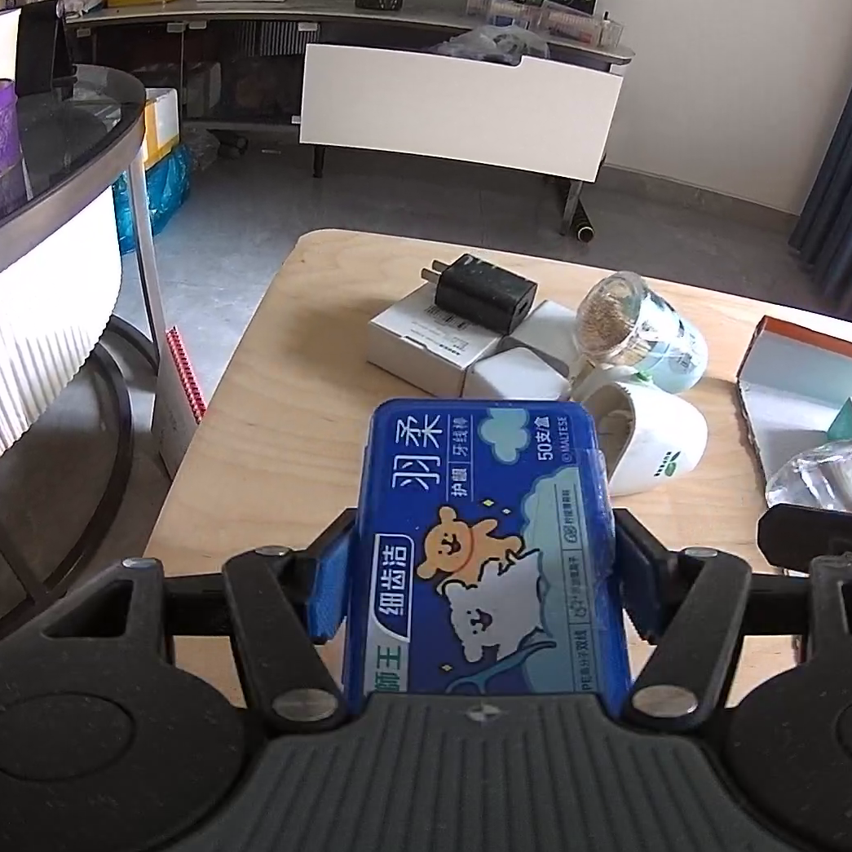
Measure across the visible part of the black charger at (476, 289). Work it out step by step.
True size ≈ 3.5 cm
Opposite edges: (463, 319), (489, 261)
Size in the image = √((489 - 463)² + (319 - 261)²) = 64 px
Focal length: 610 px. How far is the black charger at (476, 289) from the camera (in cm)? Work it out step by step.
Distance = focal length · true size / size in the image = 610 · 3.5 / 64 = 33.4 cm
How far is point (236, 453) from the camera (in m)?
0.257
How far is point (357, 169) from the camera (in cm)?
145.1
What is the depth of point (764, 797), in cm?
4.3
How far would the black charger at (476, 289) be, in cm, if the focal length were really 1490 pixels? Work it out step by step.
Distance = focal length · true size / size in the image = 1490 · 3.5 / 64 = 81.5 cm
